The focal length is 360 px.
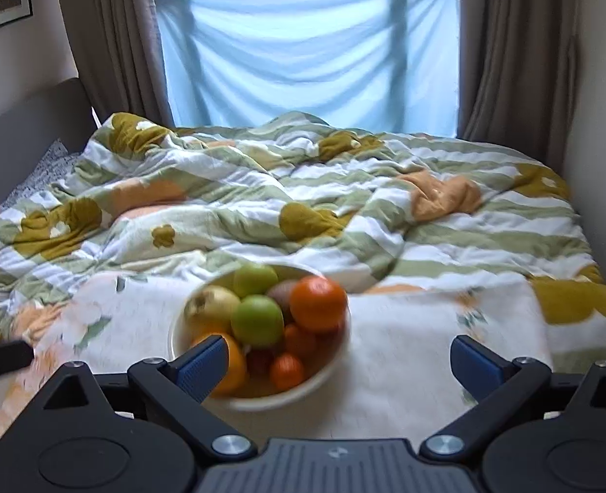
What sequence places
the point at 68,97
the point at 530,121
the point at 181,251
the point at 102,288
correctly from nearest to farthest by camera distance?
the point at 102,288
the point at 181,251
the point at 530,121
the point at 68,97

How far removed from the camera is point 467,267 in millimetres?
694

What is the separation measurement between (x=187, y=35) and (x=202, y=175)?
35.18 inches

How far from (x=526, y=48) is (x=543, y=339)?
3.871 ft

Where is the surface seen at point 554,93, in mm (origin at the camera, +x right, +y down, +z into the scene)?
(893, -567, 1001)

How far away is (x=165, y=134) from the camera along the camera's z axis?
1.089 metres

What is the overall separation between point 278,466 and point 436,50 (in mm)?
1549

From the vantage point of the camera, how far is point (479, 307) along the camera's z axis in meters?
0.397

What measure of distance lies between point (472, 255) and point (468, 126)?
2.576 ft

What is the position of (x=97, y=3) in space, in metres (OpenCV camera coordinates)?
(-0.928, -1.055, 1.140)

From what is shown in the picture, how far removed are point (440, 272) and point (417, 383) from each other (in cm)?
40.6

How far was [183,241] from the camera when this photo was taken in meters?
0.851

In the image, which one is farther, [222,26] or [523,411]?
[222,26]

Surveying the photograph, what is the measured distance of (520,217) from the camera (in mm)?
796

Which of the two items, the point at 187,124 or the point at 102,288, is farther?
the point at 187,124

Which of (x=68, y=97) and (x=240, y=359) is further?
(x=68, y=97)

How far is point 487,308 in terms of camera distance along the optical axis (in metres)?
0.393

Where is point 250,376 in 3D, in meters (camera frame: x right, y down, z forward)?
(-0.054, 0.130, 0.349)

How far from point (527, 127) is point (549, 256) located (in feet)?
2.448

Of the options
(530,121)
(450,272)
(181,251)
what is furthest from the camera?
(530,121)

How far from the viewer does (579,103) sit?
2.979ft

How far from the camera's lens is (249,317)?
33.9cm

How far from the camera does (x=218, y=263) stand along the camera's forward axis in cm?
80.3
